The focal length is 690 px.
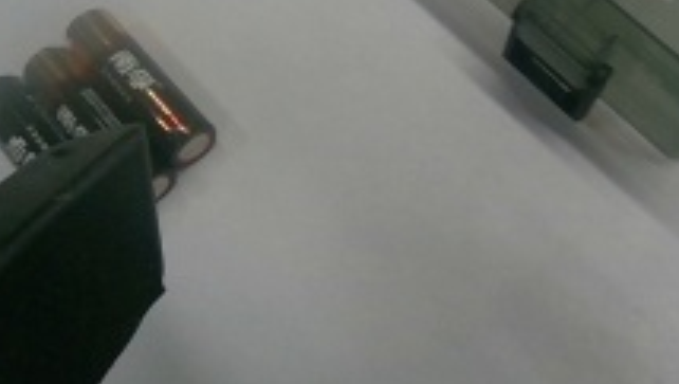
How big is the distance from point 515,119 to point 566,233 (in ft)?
0.11

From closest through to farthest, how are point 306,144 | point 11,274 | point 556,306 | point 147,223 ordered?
point 11,274, point 147,223, point 556,306, point 306,144

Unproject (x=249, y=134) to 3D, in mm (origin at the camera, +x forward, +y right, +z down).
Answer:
(188, -23, -16)

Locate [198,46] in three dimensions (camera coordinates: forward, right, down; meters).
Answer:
(0.197, -0.039, -0.042)

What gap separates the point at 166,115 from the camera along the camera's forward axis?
178 mm

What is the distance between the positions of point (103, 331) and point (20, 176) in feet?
0.07

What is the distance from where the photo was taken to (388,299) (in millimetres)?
171

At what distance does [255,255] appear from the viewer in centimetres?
17.9

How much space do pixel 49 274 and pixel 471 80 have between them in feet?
0.43

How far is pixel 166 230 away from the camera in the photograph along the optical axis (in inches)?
7.25

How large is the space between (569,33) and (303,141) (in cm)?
7.5

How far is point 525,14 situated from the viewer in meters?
0.15

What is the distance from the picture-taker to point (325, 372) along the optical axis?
169mm

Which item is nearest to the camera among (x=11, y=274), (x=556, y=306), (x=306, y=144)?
(x=11, y=274)

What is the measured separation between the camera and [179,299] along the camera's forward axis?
179 mm

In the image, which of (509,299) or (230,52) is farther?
(230,52)

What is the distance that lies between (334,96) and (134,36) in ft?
0.20

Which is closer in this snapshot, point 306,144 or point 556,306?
point 556,306

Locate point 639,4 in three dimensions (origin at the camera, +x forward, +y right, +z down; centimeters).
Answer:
(17.8, 8.3, -5.1)

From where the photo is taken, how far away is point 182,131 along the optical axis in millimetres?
177

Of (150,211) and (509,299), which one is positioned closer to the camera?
(150,211)

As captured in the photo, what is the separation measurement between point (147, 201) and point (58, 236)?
0.02 metres

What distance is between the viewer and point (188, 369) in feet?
0.57
